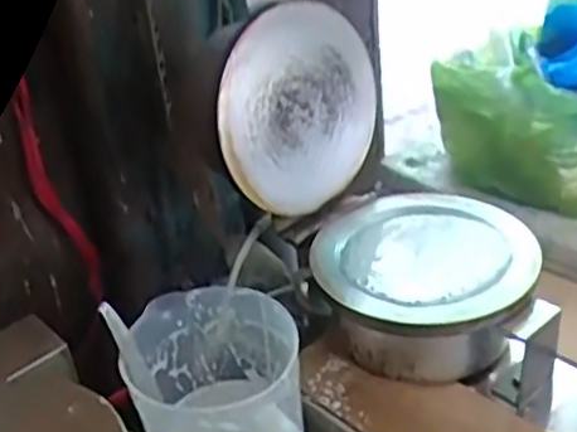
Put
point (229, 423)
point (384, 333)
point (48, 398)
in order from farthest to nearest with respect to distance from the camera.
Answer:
point (384, 333) → point (229, 423) → point (48, 398)

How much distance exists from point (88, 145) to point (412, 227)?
379 mm

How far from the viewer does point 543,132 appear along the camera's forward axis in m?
0.833

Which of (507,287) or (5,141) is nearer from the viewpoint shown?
(507,287)

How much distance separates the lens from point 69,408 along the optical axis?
484mm

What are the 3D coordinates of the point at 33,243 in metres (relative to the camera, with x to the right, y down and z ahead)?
(-0.308, 0.034, 0.929)

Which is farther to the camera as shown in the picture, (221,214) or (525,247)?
(221,214)

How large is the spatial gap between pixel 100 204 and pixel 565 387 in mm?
554

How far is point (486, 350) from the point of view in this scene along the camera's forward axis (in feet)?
2.198

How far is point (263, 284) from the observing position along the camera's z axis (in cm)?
104.2

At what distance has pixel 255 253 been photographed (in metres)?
1.058

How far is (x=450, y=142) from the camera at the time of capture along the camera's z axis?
0.912 m

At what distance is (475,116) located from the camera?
2.820 ft

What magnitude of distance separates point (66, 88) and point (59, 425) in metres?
0.463

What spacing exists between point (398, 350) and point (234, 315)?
144 mm

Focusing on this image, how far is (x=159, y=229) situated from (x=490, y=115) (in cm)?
41.7

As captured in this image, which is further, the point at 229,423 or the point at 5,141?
the point at 5,141

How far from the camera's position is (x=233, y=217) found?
0.995 metres

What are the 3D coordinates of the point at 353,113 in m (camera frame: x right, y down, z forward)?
(0.064, -0.100, 0.753)

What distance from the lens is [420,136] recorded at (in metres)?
2.033

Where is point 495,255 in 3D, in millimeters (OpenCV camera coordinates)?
(191, 36, 701)

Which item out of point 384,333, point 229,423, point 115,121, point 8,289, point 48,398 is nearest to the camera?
point 48,398

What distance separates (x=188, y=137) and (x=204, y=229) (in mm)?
144
